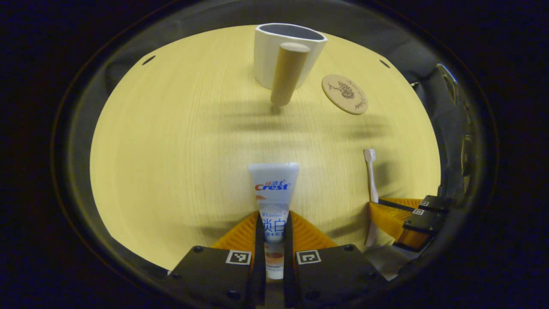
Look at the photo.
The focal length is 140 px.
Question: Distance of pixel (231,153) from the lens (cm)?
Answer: Roughly 15.2 cm

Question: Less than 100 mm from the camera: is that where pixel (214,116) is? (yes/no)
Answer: No

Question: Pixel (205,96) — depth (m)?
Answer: Roughly 0.158 m

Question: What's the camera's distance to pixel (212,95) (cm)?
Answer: Roughly 16.0 cm

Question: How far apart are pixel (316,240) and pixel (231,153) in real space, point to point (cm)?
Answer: Roughly 13.3 cm

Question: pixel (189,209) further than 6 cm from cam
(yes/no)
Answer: Yes

